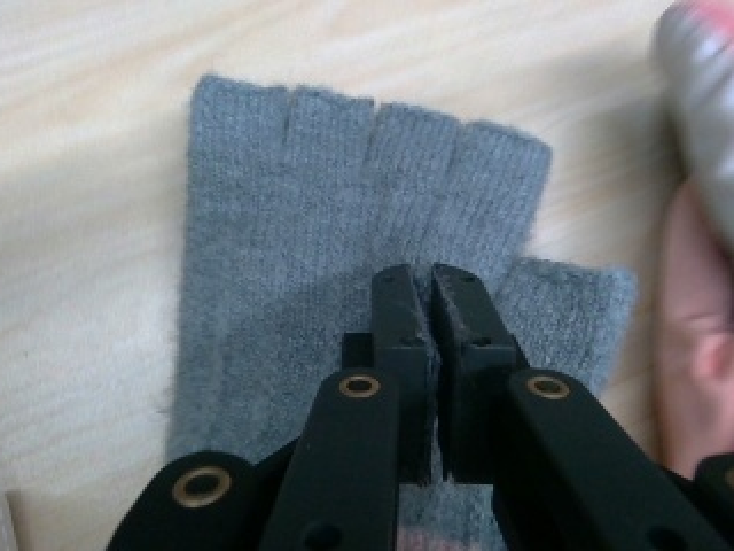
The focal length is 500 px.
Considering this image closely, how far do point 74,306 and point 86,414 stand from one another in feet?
0.091

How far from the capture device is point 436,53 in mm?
161

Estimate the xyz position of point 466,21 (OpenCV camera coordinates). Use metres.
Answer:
(0.034, -0.085, 0.165)

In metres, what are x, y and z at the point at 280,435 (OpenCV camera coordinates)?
(-0.018, 0.034, 0.107)

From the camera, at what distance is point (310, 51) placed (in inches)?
6.23

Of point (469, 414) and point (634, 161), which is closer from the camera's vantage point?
point (469, 414)

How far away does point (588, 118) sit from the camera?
15.5 centimetres

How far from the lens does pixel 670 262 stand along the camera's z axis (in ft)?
0.374

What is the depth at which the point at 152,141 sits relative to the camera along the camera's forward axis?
0.145 m

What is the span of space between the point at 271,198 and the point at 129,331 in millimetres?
50

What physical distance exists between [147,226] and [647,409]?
0.456ft

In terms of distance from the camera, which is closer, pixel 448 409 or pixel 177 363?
pixel 448 409

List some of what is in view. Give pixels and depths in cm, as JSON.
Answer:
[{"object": "grey fingerless glove", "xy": [283, 230], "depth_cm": 12.5}]

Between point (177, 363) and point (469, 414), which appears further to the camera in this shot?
point (177, 363)

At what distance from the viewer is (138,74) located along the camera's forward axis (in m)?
0.152

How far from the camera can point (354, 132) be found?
5.34 inches

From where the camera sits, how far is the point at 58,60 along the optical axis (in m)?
0.152
